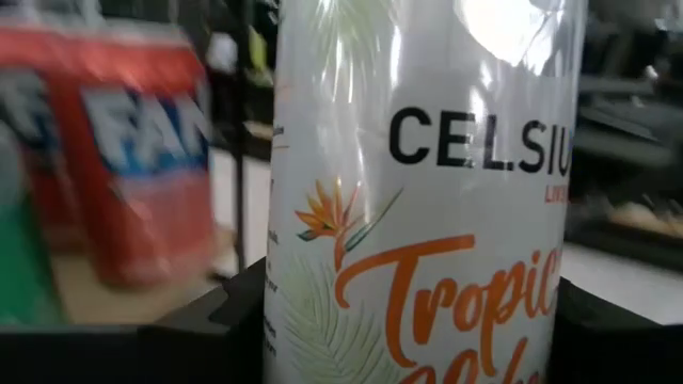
Prompt: Depth estimate for pixel (187, 54), please. Give it in cm. Digits only.
Response: 15.7

Prompt: Camera distance of pixel (168, 227) in cm? Digits only.
Response: 16.9

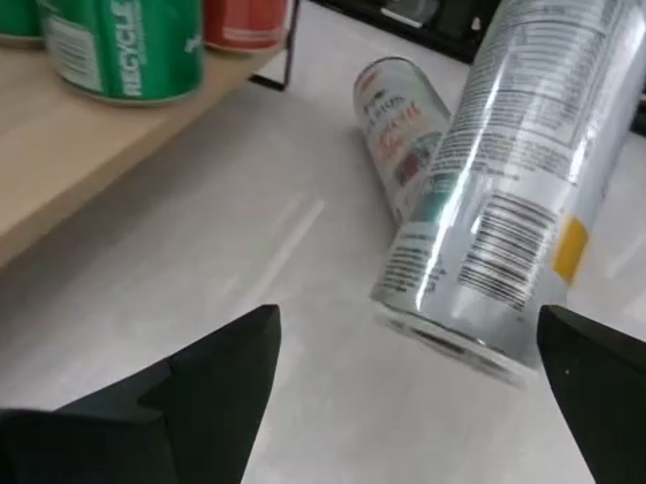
Prompt: Depth estimate for pixel (57, 211), please. Give it in cm. Digits only.
Response: 16.6

Prompt: Camera distance of pixel (600, 137) in cm? Digits only.
Response: 11.4

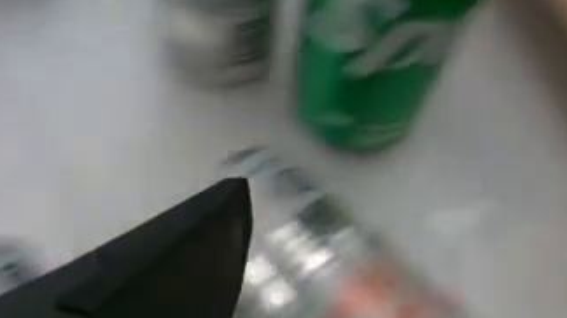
Prompt: Depth estimate for pixel (333, 18), please. Give it in cm. Digits only.
Response: 19.0

Prompt: Camera distance of pixel (515, 245) in cm? Digits only.
Response: 24.4

